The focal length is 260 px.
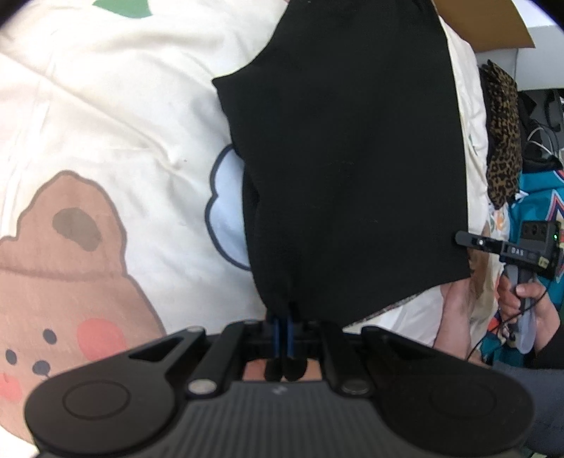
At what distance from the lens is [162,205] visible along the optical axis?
0.14 meters

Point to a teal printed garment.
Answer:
(536, 197)

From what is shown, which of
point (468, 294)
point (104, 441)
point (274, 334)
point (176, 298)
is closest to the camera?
point (104, 441)

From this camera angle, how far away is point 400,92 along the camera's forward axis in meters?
0.21

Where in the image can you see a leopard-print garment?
(502, 141)

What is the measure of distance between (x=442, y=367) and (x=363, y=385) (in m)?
0.03

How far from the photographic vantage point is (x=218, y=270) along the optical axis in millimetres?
168

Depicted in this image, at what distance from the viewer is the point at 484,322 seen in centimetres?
46.9

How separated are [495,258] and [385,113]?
0.49m

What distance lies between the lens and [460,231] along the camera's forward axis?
28.4 centimetres

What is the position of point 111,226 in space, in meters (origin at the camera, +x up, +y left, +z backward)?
(0.015, 0.100, -0.131)

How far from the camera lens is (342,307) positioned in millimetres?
224

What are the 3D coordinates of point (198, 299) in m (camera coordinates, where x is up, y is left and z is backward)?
(-0.031, 0.054, -0.163)

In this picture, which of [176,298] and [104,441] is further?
[176,298]

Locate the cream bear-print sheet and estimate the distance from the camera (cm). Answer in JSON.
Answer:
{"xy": [106, 123], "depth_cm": 11.7}

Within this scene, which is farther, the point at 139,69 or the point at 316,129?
the point at 316,129

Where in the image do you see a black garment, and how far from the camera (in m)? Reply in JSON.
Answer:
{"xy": [353, 159], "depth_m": 0.192}

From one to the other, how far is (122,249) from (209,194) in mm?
64

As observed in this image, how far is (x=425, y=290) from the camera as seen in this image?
0.29 meters

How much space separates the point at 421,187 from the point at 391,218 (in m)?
0.06

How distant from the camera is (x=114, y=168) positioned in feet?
0.41
